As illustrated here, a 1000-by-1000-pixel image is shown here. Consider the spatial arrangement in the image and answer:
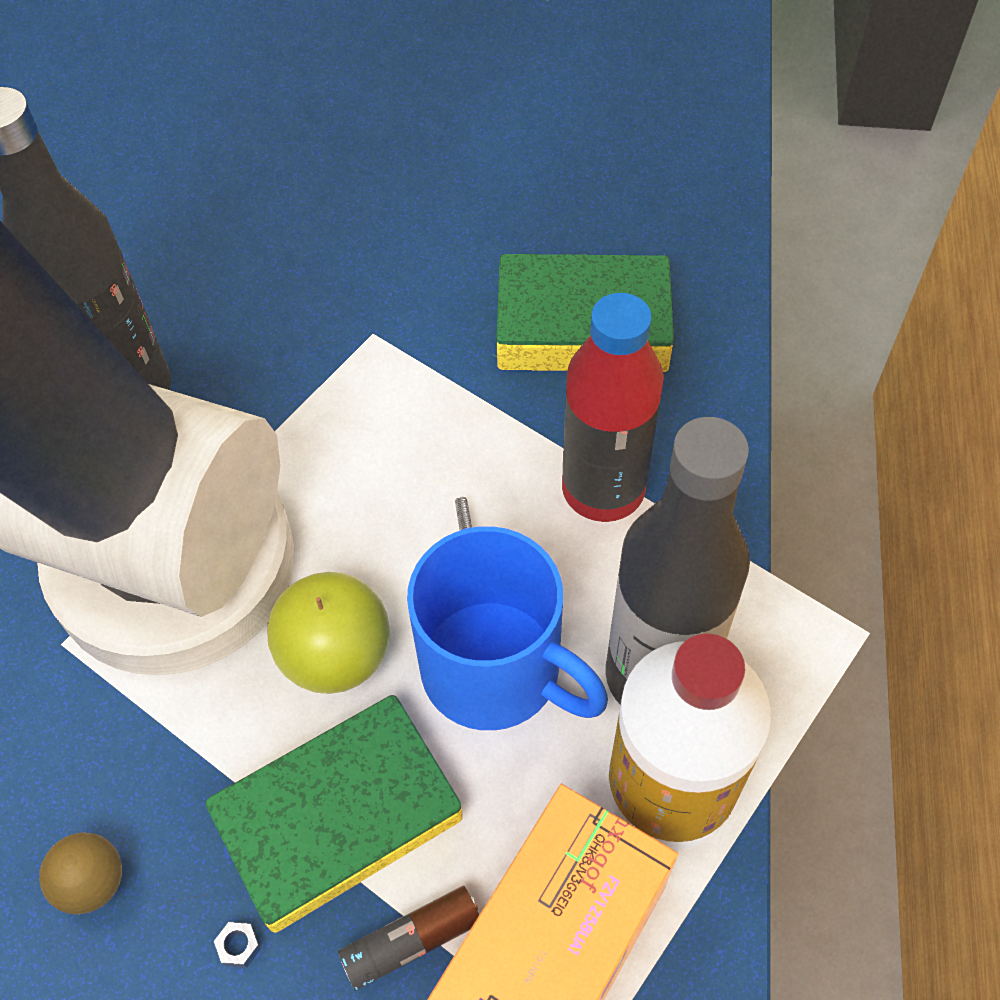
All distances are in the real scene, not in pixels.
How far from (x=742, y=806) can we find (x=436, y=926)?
0.174 metres

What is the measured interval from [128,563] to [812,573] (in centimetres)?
120.5

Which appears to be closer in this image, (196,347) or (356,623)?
(356,623)

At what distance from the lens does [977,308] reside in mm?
1328

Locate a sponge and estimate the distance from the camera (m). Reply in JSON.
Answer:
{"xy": [566, 300], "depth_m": 0.795}

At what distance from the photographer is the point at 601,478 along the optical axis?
2.316 feet

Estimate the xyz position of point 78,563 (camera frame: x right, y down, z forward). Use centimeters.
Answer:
(-21.5, 3.2, 62.8)

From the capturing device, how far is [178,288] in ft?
2.788

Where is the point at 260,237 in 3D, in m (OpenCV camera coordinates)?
(-0.170, -0.186, 0.873)

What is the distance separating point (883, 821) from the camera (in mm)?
1478

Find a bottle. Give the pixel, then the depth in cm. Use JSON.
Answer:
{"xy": [611, 411], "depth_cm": 64.9}

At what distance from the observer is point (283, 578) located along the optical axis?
2.337 feet

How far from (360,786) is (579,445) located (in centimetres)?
22.0

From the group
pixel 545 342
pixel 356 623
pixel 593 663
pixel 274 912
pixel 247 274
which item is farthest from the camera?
pixel 247 274

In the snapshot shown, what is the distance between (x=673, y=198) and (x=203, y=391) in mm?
360

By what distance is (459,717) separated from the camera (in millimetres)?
673

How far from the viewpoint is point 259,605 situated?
69.2cm

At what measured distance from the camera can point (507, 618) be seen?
28.00 inches

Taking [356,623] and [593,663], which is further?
[593,663]
